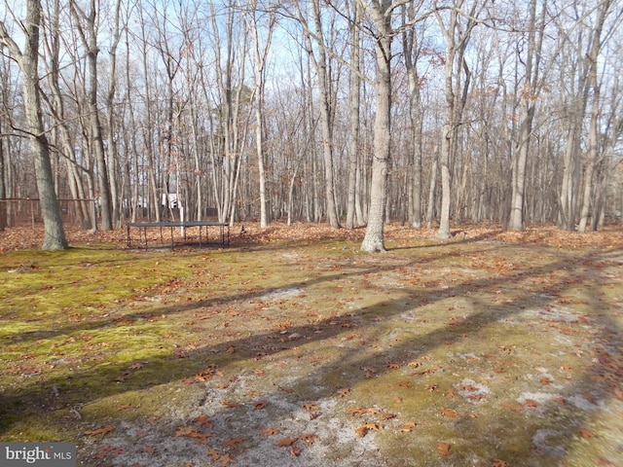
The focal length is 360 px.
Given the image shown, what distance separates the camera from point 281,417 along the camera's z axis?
9.48ft

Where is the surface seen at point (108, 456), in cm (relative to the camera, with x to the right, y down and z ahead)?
(-135, 148, 239)

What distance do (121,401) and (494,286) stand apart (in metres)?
6.88

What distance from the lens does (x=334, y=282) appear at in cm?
749

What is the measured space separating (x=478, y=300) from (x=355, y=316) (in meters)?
2.47

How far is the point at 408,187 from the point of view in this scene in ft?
92.1

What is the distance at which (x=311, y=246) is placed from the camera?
485 inches

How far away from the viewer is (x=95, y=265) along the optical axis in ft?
28.4

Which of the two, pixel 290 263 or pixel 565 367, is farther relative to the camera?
pixel 290 263

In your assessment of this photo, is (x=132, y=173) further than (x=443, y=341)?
Yes

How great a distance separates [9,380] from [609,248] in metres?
16.7

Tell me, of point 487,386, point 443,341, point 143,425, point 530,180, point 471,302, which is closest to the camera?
point 143,425

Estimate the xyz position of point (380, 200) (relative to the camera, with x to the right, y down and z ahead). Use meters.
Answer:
(1.94, -0.92, 10.20)

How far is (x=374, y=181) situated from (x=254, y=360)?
24.3 feet

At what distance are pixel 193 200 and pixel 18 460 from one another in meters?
37.2

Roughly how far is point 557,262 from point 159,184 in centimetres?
3119

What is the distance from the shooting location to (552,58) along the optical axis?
54.2 ft

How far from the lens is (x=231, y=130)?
25.5 meters

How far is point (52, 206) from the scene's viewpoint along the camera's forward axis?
990 centimetres

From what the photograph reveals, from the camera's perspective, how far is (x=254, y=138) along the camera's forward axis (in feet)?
119

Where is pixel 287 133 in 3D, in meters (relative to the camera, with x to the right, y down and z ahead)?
(-2.25, -9.42, 34.00)

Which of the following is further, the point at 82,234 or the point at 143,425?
the point at 82,234

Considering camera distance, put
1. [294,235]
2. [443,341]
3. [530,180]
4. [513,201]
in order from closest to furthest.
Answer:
[443,341]
[294,235]
[513,201]
[530,180]
